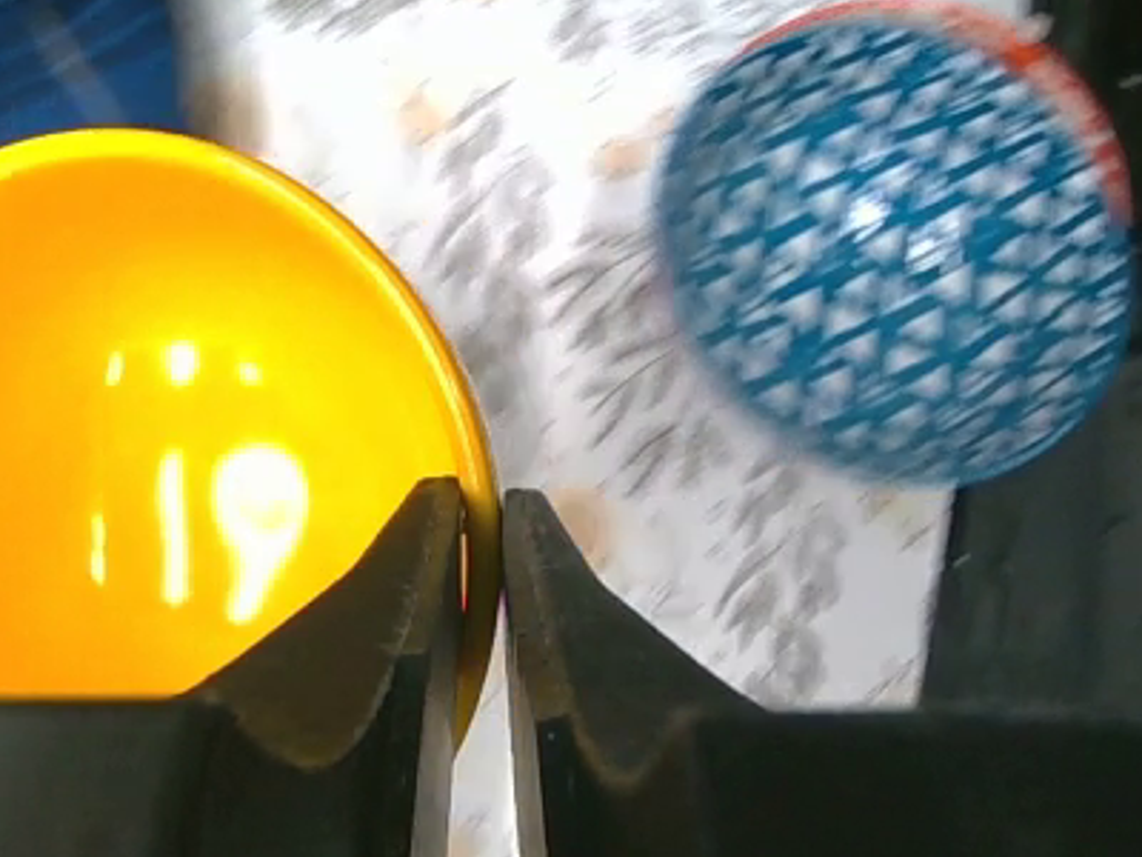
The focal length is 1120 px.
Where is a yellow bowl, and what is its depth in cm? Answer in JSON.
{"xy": [118, 392], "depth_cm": 17.6}
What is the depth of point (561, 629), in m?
0.094
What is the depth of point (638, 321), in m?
0.349
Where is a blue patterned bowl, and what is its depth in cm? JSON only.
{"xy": [892, 207], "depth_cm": 26.5}
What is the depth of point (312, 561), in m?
0.175
